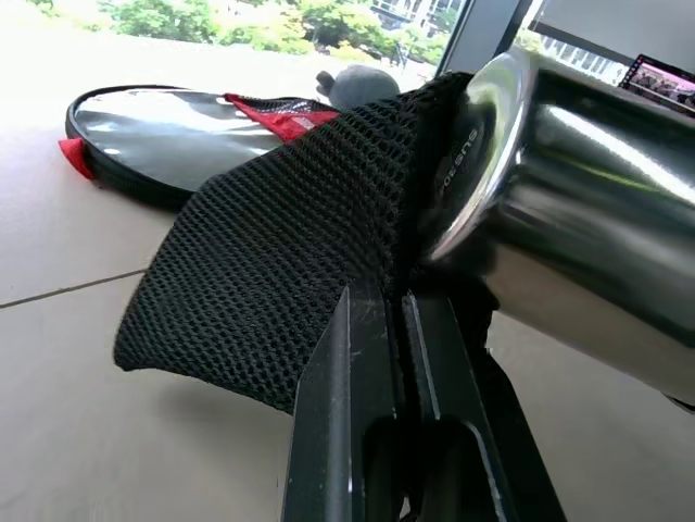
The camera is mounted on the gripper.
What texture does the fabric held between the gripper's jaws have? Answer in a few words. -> Mesh with small holes
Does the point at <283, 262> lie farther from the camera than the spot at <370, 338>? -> yes
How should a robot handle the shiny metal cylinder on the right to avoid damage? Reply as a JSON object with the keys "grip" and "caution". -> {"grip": "hold it firmly around its curved side with padded fingers", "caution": "its smooth surface may slip, roll or get scratched"}
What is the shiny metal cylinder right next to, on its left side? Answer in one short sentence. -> It is right next to the black mesh fabric.
